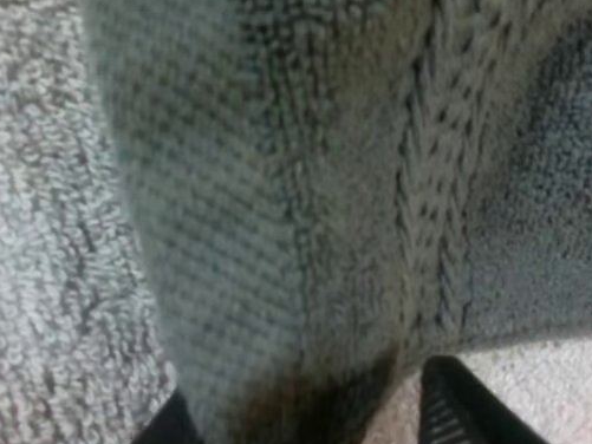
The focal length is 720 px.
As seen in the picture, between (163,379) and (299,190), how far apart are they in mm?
36

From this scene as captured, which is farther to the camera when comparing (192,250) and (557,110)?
(557,110)

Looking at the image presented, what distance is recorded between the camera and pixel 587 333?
13.8 cm

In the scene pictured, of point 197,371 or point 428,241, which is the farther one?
point 428,241

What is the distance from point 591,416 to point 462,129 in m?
0.07

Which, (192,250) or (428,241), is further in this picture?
(428,241)

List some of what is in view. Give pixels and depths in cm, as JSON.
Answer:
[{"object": "towel", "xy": [296, 175], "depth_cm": 10.0}]

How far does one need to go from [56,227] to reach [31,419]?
0.089 feet

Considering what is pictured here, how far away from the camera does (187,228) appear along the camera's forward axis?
9.7 cm

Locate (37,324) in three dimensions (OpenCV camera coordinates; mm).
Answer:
(-36, 14, 101)

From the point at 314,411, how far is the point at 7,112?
0.06m

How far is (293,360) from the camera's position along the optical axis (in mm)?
98

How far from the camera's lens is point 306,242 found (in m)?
0.10

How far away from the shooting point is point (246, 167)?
0.317 feet

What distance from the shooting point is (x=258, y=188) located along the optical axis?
0.10 m

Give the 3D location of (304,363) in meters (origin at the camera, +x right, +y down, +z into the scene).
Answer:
(0.001, 0.020, 0.099)

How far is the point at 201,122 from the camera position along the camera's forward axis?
0.10 m

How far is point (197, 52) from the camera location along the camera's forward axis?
0.307ft
